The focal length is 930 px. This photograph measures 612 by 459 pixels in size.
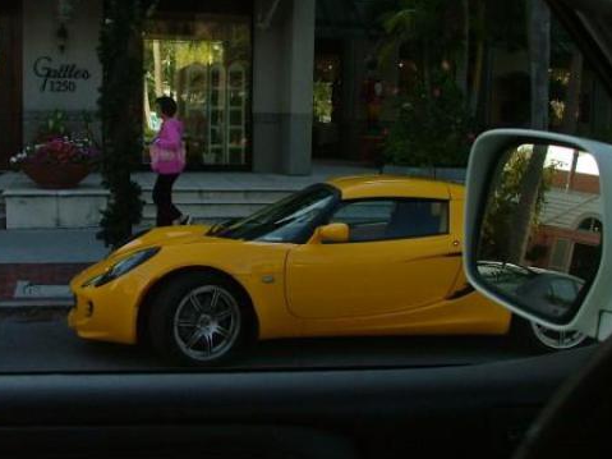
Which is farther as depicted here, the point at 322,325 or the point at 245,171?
the point at 245,171

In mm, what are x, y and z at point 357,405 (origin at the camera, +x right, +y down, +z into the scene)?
(135, 464, 2445)

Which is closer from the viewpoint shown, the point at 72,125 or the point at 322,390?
the point at 322,390

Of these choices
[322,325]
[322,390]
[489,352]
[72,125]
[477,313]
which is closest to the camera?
[322,390]

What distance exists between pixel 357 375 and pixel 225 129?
13.5 metres

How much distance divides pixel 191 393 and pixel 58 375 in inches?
14.9

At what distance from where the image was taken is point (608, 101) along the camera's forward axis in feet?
5.42

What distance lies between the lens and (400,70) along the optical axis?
18.7 metres

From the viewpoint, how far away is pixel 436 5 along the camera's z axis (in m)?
14.8

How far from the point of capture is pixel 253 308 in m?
5.52

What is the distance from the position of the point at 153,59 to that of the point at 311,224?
33.7 feet

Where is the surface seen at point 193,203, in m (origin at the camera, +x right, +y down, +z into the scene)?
(-1.54, -0.35, 12.77)

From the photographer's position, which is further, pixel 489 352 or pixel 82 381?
pixel 489 352

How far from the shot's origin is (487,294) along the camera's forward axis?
182 centimetres

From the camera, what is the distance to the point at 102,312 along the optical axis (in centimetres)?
558

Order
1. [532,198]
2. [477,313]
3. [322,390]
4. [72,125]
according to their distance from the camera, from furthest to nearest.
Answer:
1. [72,125]
2. [477,313]
3. [322,390]
4. [532,198]

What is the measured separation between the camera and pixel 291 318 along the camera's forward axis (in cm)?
532

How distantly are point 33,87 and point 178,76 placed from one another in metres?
2.33

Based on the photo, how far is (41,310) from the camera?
7.24 metres

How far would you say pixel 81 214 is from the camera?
11.8 m

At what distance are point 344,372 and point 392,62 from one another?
1644 centimetres

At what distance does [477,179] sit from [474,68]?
580 inches

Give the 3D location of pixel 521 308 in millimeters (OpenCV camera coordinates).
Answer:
(396, 145, 1693)
